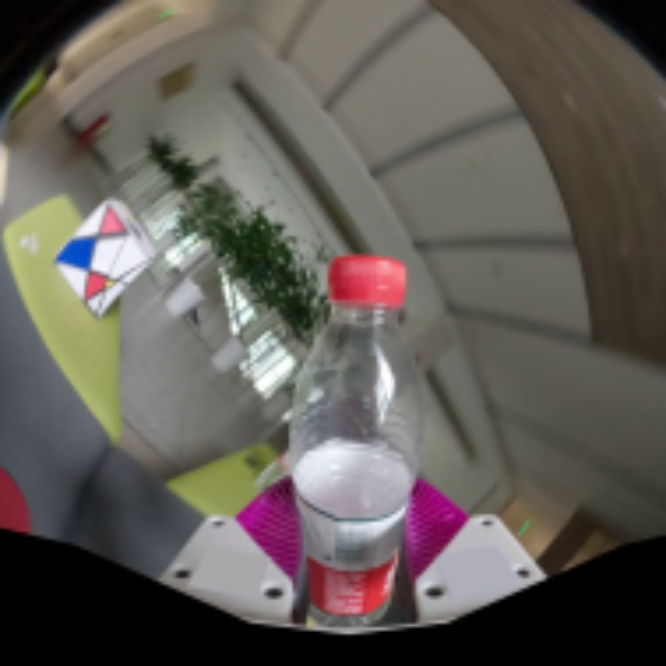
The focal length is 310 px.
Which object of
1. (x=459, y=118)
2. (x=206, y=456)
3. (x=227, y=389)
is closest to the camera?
(x=206, y=456)

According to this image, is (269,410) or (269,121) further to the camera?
(269,121)

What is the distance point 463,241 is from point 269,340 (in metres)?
3.59

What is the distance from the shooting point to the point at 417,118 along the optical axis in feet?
8.18

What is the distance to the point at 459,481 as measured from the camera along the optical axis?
23.733 feet

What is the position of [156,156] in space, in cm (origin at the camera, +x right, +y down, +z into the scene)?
(-340.8, -343.8, 440.6)

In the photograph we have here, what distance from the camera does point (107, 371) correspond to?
52.9 cm

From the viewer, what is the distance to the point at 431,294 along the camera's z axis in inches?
183.43

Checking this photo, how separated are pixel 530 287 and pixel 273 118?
4881 millimetres

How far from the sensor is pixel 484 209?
8.910 feet

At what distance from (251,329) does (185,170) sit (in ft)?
11.16

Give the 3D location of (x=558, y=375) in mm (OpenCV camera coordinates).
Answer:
(2847, 485, 3109)

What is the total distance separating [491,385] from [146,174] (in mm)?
7658

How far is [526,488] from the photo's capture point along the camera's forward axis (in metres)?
5.70

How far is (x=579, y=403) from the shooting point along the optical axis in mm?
2933

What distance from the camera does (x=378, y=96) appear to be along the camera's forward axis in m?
2.63

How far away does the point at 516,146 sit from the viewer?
6.047 feet

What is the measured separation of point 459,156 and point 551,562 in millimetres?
6672

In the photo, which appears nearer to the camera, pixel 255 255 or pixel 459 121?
pixel 459 121

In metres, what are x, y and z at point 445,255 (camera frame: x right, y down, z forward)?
(1.471, -1.045, 3.800)

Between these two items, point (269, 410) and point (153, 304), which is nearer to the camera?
point (153, 304)

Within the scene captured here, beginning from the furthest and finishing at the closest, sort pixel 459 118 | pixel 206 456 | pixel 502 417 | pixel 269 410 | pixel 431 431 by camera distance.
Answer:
pixel 431 431 > pixel 502 417 > pixel 269 410 > pixel 459 118 > pixel 206 456

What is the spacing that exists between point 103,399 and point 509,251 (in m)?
3.41
